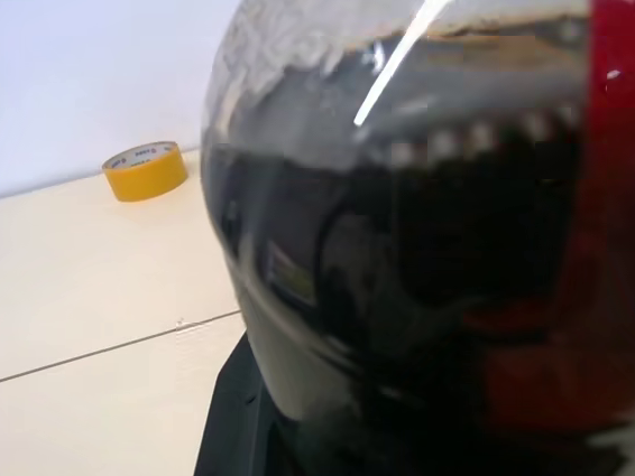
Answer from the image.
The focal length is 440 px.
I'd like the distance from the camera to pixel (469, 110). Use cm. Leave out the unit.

15.1

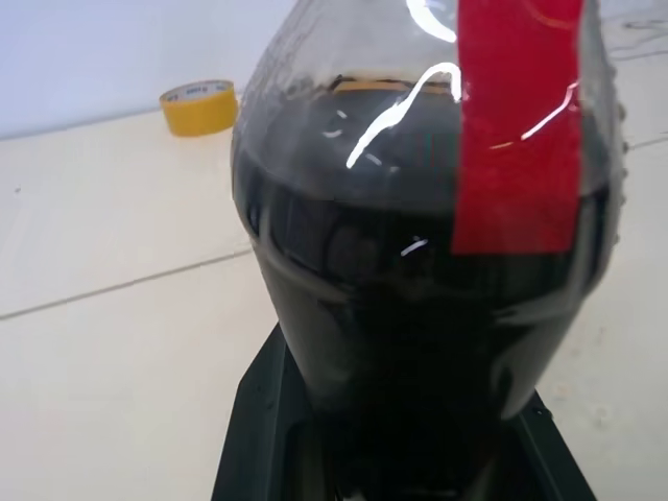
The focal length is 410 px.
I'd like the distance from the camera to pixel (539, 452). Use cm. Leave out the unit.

6.2

